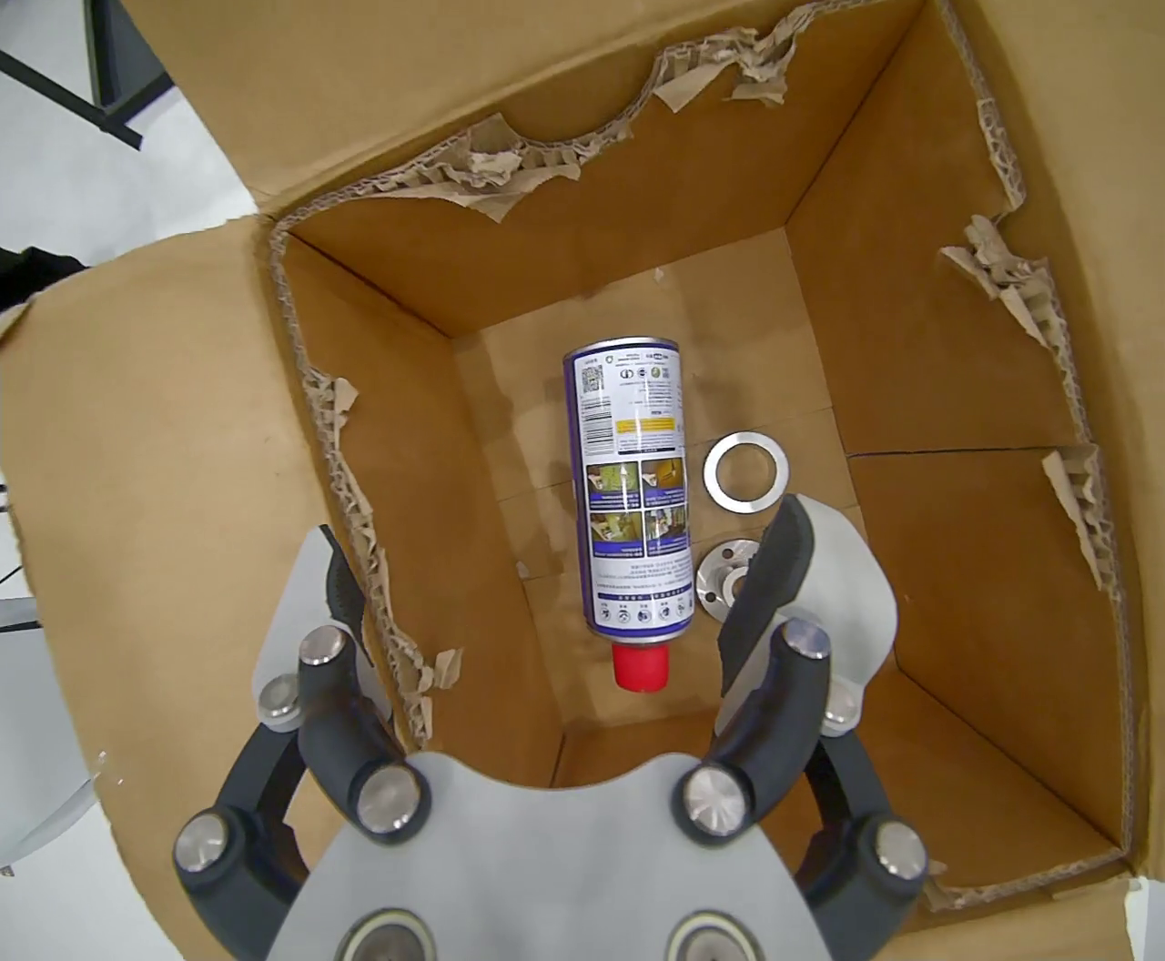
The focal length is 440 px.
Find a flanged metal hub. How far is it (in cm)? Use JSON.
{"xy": [724, 573], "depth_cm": 27.9}
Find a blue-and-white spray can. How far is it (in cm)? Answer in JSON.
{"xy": [633, 492], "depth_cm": 23.2}
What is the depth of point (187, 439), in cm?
14.8
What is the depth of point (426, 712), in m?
0.172
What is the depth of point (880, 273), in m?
0.194
